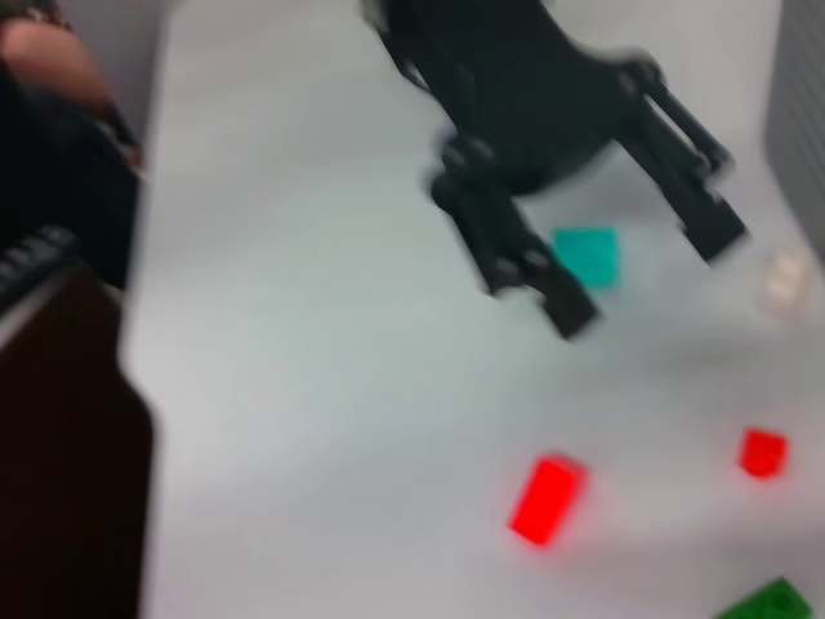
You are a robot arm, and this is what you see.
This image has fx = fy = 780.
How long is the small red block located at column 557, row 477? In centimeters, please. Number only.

3.6

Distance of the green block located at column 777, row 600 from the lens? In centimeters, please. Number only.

27.3

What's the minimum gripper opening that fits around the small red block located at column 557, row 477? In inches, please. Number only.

0.7

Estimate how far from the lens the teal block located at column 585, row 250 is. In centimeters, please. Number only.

38.1

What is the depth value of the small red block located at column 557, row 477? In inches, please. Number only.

12.0

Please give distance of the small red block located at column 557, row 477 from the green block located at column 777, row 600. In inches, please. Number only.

3.4

